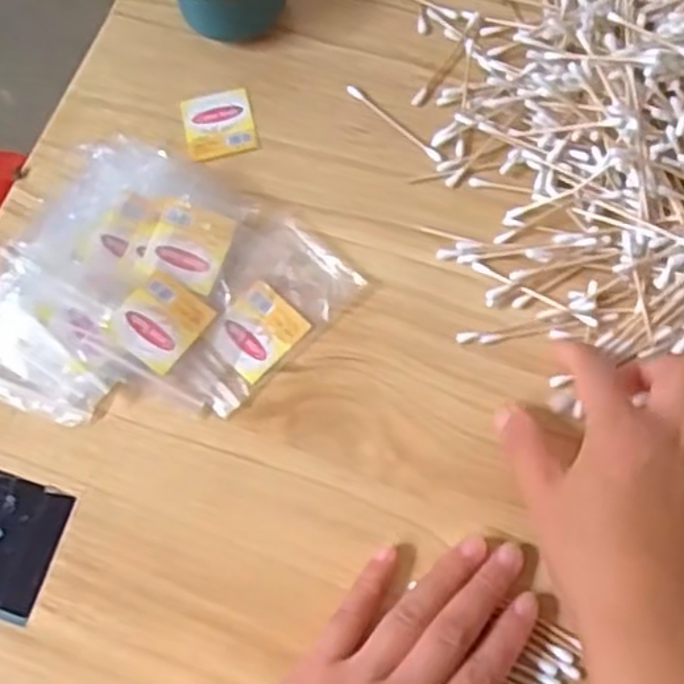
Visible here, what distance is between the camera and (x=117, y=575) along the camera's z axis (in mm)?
405

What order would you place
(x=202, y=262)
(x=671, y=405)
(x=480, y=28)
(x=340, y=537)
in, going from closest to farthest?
(x=671, y=405), (x=340, y=537), (x=202, y=262), (x=480, y=28)

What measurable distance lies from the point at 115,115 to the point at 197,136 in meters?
0.05

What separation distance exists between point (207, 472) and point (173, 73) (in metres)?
0.24

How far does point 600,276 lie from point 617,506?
0.14 metres

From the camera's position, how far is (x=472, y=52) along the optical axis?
1.550ft

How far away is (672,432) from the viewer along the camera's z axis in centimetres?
34.8

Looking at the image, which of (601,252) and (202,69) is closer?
(601,252)

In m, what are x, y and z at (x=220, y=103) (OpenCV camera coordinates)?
(-0.071, -0.139, 0.483)

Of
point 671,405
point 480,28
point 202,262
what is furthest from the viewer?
point 480,28

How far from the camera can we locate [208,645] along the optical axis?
389mm

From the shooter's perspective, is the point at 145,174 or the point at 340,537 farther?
the point at 145,174

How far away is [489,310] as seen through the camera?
16.93 inches

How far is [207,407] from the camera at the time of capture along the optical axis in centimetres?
42.3

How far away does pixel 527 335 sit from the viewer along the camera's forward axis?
16.75 inches

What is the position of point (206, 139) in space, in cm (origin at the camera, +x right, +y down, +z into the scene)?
(-7.7, -11.6, 47.5)

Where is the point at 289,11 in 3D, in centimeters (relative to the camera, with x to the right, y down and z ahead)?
(-3.2, -20.3, 50.3)

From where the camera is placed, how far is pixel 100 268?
43.4 centimetres

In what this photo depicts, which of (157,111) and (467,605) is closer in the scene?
(467,605)

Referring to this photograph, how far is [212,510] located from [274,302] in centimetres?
10.9

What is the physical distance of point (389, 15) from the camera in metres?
0.50

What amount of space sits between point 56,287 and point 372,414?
6.81 inches

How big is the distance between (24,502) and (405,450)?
0.19 meters
